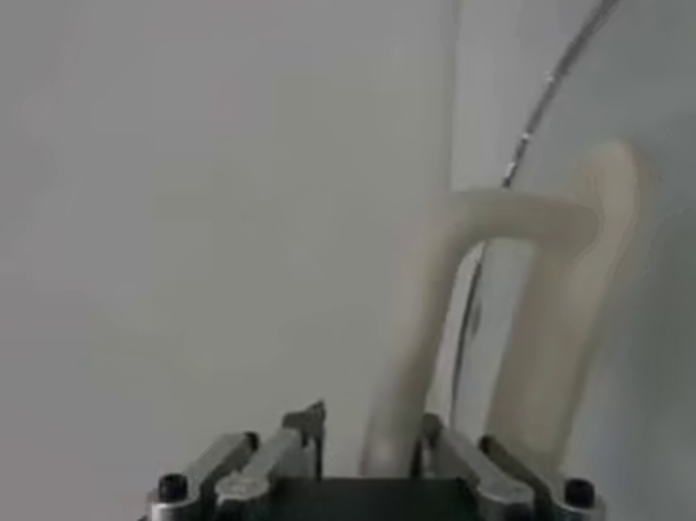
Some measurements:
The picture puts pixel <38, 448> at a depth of 532 mm.
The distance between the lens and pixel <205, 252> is 488 mm.
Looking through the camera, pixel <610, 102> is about 233 mm away.
